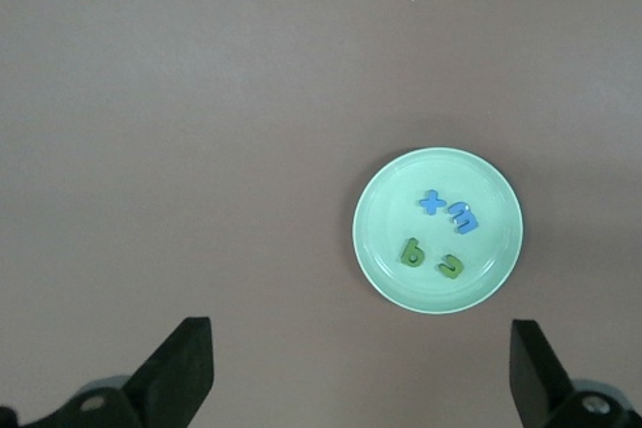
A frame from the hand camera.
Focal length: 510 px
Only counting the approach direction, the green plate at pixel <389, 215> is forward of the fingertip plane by 446 millimeters.
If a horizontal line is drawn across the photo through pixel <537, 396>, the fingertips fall above it.
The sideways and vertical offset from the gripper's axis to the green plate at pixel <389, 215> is 5 millimeters right and 48 millimeters down.
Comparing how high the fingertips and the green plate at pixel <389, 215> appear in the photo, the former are lower.
